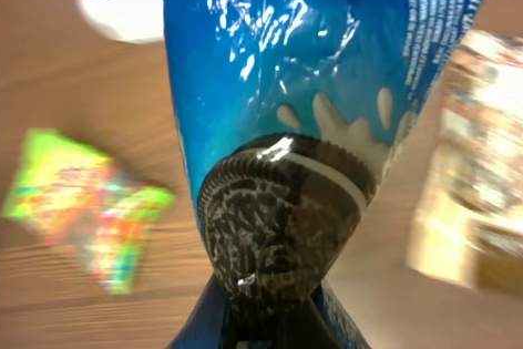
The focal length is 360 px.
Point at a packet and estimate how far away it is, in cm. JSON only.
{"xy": [79, 201], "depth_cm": 40.8}
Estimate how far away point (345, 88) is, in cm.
6.8
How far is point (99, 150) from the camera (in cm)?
43.5
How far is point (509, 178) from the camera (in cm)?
32.3
